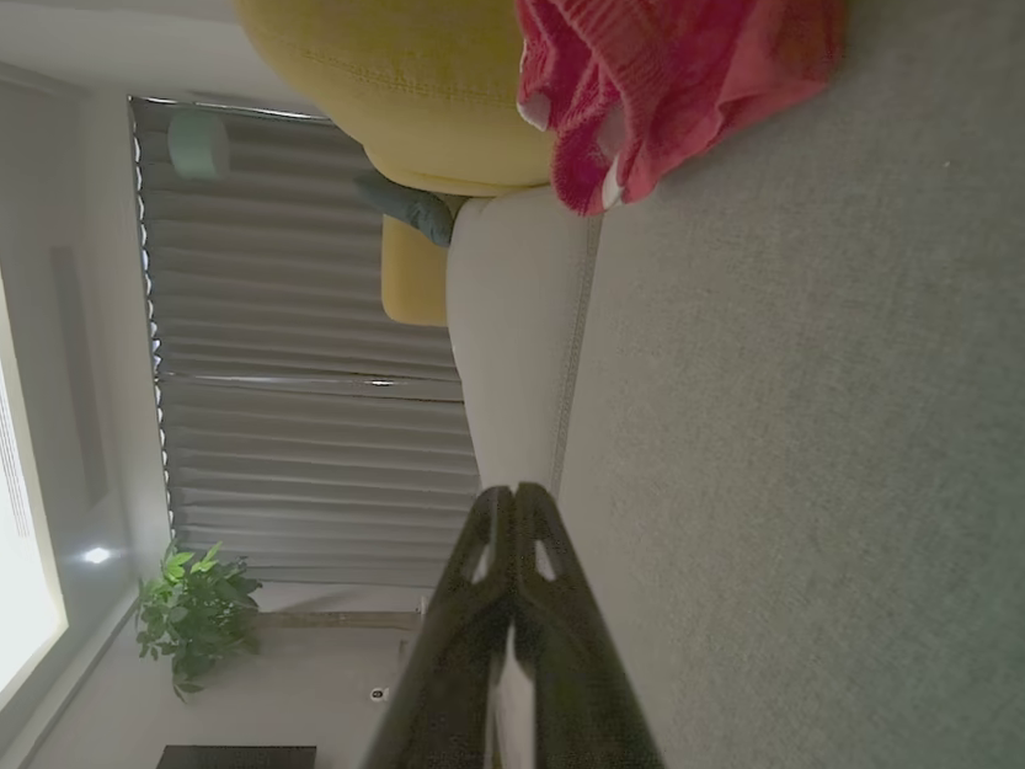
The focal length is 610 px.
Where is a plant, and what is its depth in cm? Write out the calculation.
Location: (197, 605)
Opposite edges: (160, 568), (229, 656)
Apparent size = √((229 - 160)² + (656 - 568)²) = 112 px
True size ≈ 64.5 cm
Distance = focal length × true size / apparent size = 610 × 64.5 / 112 = 351.3 cm
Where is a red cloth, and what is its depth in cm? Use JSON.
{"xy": [673, 48], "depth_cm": 16.3}
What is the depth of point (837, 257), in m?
0.161
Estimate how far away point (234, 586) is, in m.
3.475
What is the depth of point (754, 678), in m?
0.188
